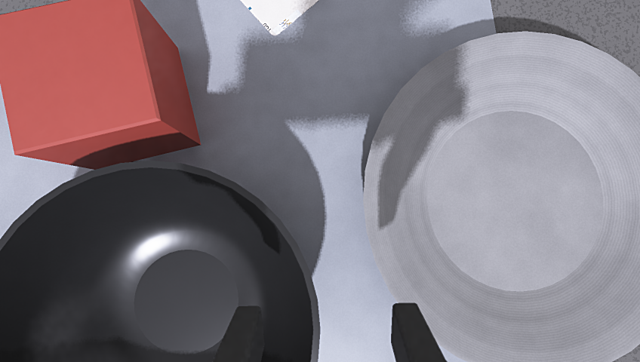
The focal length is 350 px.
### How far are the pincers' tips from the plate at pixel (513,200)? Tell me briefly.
The fingertips are 5.6 in from the plate at pixel (513,200).

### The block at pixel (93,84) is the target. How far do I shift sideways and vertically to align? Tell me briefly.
Just 3.8 in left and 3.4 in up.

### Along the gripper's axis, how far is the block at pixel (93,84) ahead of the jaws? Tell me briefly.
1.6 in in the pointing direction.

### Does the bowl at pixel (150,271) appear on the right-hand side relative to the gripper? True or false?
false

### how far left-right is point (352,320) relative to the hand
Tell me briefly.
0.6 in right, more or less.

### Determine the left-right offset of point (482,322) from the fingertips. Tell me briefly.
3.4 in right, more or less.

